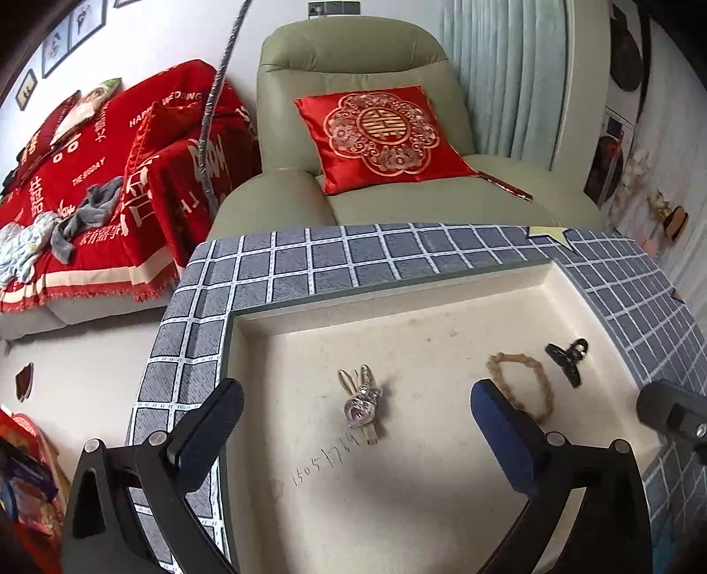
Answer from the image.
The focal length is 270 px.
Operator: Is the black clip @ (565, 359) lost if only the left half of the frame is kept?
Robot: yes
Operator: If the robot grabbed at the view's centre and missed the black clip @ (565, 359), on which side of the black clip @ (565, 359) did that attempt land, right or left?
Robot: left
